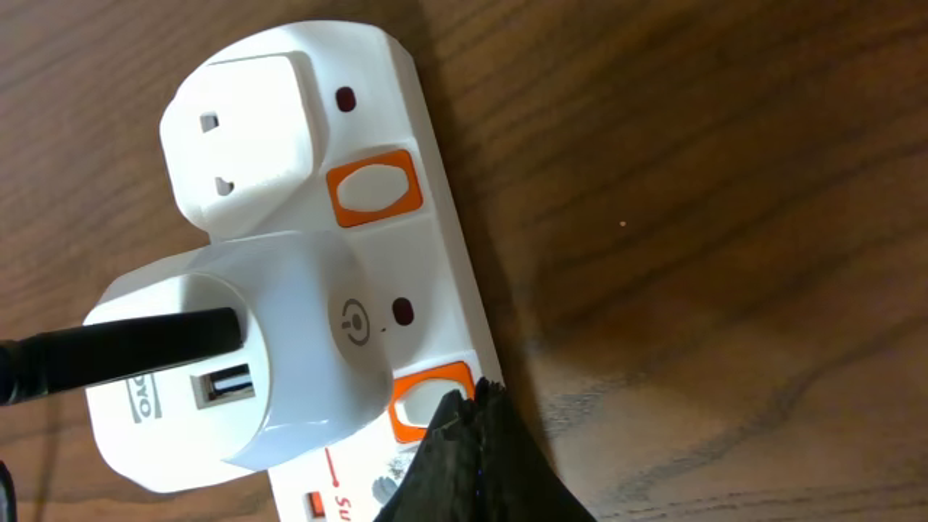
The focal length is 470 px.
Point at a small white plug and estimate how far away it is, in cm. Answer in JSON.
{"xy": [237, 122], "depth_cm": 12.3}
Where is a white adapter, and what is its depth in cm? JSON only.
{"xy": [308, 171], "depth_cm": 11.7}
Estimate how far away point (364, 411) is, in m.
0.092
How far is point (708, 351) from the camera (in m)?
0.114
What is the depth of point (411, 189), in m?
0.117
